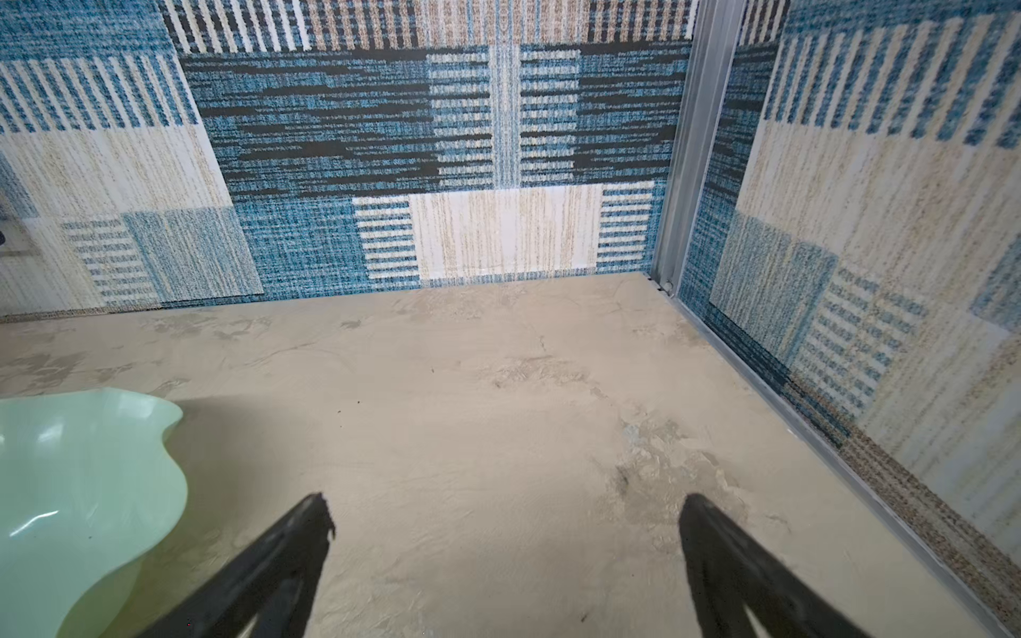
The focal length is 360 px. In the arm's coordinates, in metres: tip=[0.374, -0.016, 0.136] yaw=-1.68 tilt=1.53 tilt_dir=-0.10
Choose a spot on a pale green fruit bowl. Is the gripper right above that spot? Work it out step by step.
Pale green fruit bowl: at (93, 488)
Going straight down, the gripper lands: below the picture
Gap right in the picture ≈ -0.254 m
Gap up in the picture ≈ 0.088 m
Picture right, in the arm's axes = (cos(yaw), sin(yaw)) = (cos(-1.68), sin(-1.68)) = (-0.109, -0.994)
Picture up, in the arm's axes = (-sin(yaw), cos(yaw)) = (0.994, -0.109)
Move = gap right × picture right + gap up × picture up = -0.254 × (-0.109, -0.994) + 0.088 × (0.994, -0.109) = (0.115, 0.243) m
Goal = tip + move = (0.374, -0.016) + (0.115, 0.243) = (0.489, 0.227) m
Length of the move = √(0.115² + 0.243²) = 0.269 m
Lined up (within 0.02 m)? 0.269 ≥ 0.02, so no
